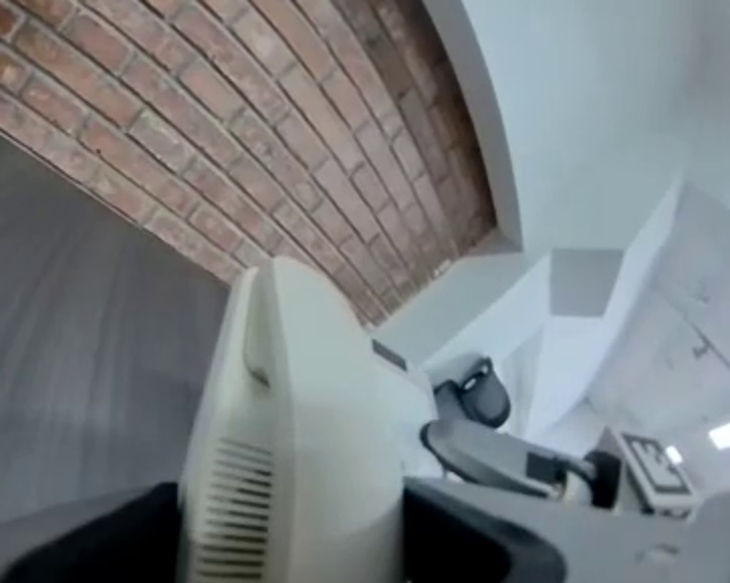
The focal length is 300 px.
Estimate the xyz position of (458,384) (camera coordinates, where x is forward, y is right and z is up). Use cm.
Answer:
(111.8, 35.6, -33.3)

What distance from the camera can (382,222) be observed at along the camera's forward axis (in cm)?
81.2

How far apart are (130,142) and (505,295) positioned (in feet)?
3.323

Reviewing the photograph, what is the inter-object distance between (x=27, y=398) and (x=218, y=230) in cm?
50.8

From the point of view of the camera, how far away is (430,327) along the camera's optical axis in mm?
979

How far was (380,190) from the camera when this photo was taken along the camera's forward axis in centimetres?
75.2

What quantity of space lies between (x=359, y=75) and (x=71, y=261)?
2.005 feet

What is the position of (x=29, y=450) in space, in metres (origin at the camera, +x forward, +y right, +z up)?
(0.106, -0.221, -0.104)

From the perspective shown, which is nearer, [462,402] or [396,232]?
[396,232]

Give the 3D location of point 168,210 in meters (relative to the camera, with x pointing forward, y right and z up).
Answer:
(0.505, -0.369, 0.171)

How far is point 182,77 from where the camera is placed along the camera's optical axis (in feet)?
1.334

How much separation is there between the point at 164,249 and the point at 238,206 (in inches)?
6.94

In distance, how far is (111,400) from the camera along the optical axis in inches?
7.90

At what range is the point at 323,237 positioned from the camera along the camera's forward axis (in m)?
0.741

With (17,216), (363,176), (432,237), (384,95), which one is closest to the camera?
(17,216)

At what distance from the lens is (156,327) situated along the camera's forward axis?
0.333 meters

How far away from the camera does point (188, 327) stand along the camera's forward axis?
40.1 cm

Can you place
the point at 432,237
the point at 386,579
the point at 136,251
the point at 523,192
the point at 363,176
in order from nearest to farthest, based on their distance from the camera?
the point at 386,579, the point at 136,251, the point at 363,176, the point at 523,192, the point at 432,237

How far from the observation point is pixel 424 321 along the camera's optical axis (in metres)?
1.000

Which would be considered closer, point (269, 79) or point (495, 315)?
point (269, 79)

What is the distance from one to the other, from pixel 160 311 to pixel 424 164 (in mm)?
696

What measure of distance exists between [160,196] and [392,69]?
53.8 centimetres

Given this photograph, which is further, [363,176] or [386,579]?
[363,176]
